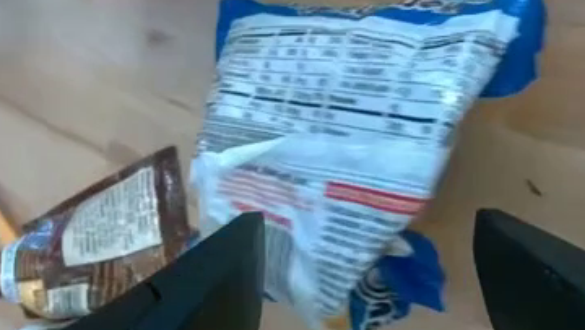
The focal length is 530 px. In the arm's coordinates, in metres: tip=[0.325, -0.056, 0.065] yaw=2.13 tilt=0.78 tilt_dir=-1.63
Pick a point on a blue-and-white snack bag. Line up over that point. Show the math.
Blue-and-white snack bag: at (358, 138)
Going straight down, the gripper lands at: (410, 234)
Error right in the image: about -0.017 m
Error up in the image: about 0.022 m
Image right, in the arm's axes = (cos(yaw), sin(yaw)) = (cos(2.13), sin(2.13)) = (-0.531, 0.848)
Image up, in the arm's axes = (-sin(yaw), cos(yaw)) = (-0.848, -0.531)
Move = error right * image right + error up * image up = -0.017 * (-0.531, 0.848) + 0.022 * (-0.848, -0.531) = (-0.010, -0.026) m
Goal = tip + move = (0.325, -0.056) + (-0.010, -0.026) = (0.315, -0.082) m
Distance to move = sqrt((-0.010)^2 + (-0.026)^2) = 0.028 m
Lined up to begin with (within 0.02 m)? 0.028 >= 0.02, so no
